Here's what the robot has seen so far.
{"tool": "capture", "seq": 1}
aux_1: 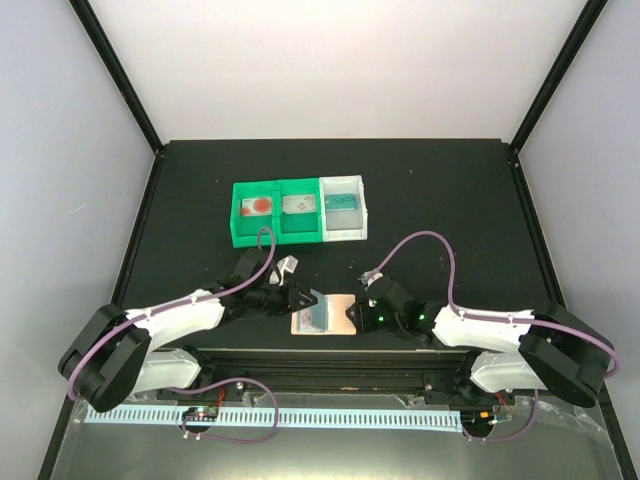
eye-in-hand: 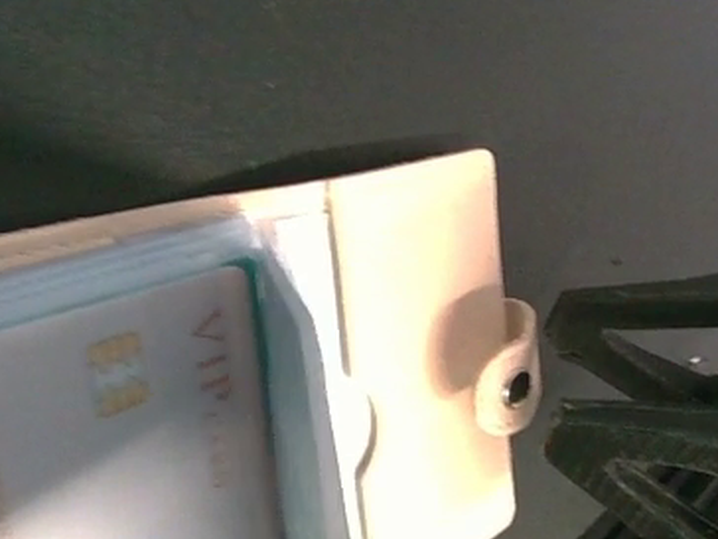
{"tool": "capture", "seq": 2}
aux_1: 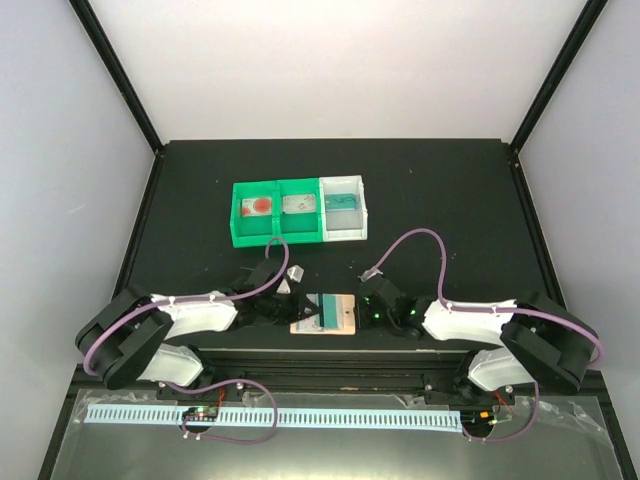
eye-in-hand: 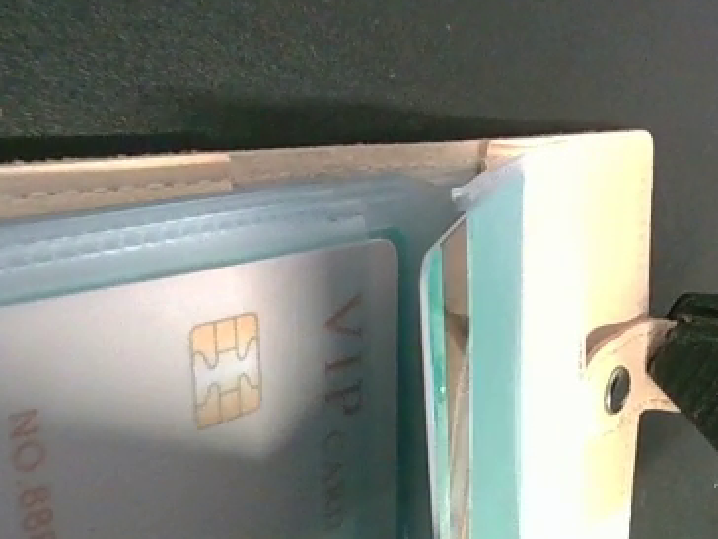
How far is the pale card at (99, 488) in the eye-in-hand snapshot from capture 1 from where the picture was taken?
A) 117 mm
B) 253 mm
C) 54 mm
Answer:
A) 117 mm
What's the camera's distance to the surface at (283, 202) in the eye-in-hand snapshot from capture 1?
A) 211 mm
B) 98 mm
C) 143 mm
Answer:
C) 143 mm
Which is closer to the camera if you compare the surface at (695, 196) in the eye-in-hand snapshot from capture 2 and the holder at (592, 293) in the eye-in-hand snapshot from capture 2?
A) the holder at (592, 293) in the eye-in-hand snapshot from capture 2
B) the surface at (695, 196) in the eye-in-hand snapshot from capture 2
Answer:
A) the holder at (592, 293) in the eye-in-hand snapshot from capture 2
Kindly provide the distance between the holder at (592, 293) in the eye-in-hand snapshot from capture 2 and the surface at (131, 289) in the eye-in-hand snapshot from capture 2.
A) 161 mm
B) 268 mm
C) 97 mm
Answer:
C) 97 mm
